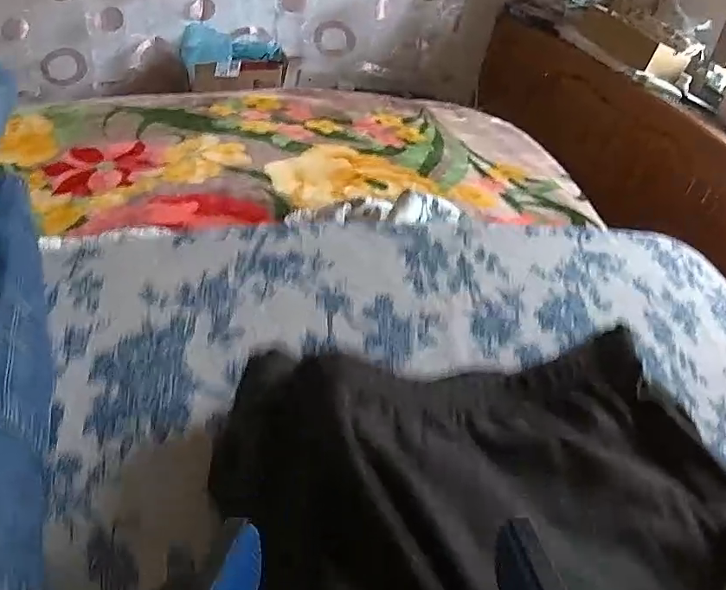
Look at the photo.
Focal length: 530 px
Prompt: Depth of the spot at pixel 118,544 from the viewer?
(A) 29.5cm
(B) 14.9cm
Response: B

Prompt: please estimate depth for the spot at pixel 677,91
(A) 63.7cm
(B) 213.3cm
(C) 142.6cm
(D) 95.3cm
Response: C

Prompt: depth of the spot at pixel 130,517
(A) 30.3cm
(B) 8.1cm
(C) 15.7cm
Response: C

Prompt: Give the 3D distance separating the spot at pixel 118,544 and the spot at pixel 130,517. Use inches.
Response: 0.4in

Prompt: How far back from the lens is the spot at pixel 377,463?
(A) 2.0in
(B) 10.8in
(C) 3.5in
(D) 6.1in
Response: D

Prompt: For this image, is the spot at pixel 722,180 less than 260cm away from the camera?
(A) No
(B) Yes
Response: B

